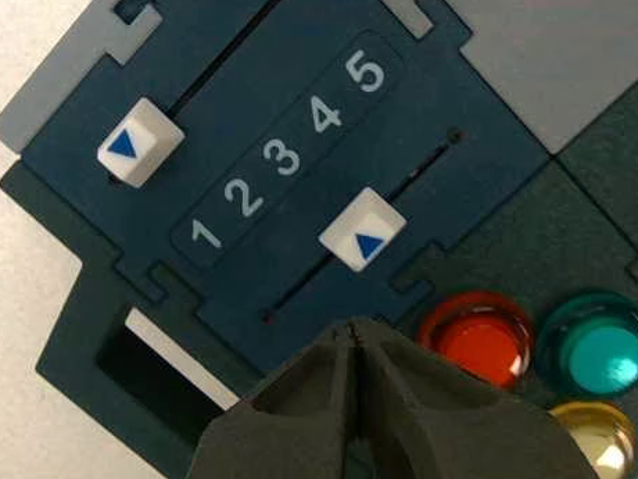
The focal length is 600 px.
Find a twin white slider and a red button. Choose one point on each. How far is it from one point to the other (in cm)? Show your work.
Twin white slider: pixel (139, 142), depth ≈ 14.1 cm
Red button: pixel (476, 336), depth ≈ 16.1 cm
Difference across the image ≈ 9.8 cm
Depth difference = 16.1 − 14.1 = 2.0 cm
Straight-line distance = √(difference across the image² + depth difference²) = √(9.8² + 2.0²) = 10.0 cm
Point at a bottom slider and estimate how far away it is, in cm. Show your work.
Pixel: (362, 229)
Opposite edges: (337, 257), (387, 203)
Span in pixels = √((387 − 337)² + (257 − 203)²) = 74 px
Physical span ≈ 1.9 cm
Distance from the camera = focal length × physical span / span in pixels = 600 × 1.9 / 74 = 15.4 cm
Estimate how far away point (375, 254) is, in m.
0.148
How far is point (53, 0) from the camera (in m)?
0.227
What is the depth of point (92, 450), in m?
0.283
